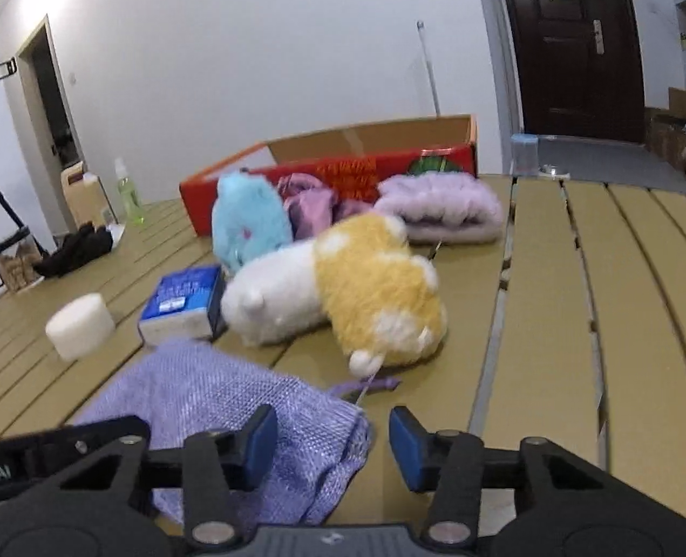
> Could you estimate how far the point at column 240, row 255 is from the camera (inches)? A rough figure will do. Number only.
11
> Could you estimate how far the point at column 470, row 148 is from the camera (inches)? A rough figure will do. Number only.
13
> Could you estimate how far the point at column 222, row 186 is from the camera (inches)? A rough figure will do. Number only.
11
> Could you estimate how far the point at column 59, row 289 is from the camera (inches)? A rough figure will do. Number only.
18
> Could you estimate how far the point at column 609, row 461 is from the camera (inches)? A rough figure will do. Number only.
5
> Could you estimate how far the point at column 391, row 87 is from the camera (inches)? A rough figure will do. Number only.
58
